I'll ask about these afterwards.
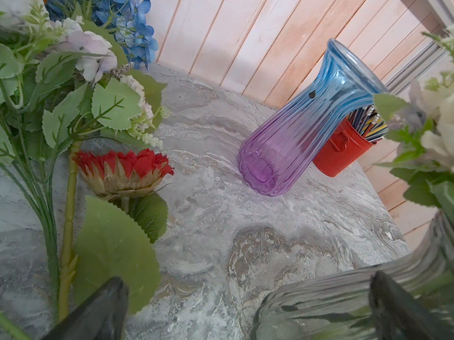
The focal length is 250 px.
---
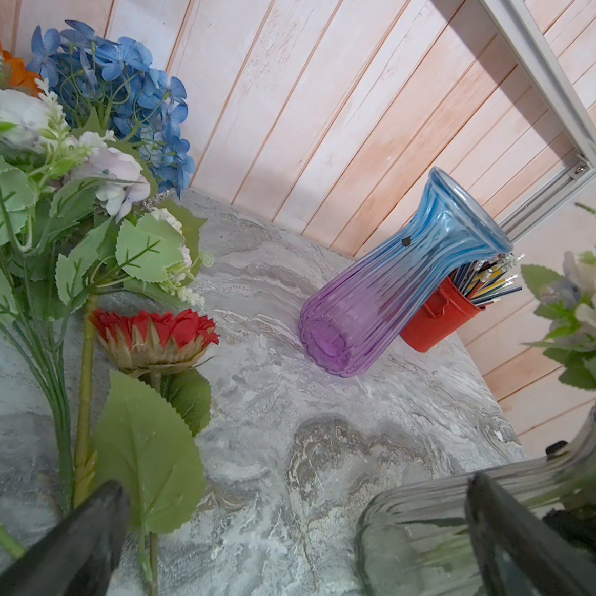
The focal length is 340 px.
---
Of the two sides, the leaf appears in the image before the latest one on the left.
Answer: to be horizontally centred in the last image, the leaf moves right.
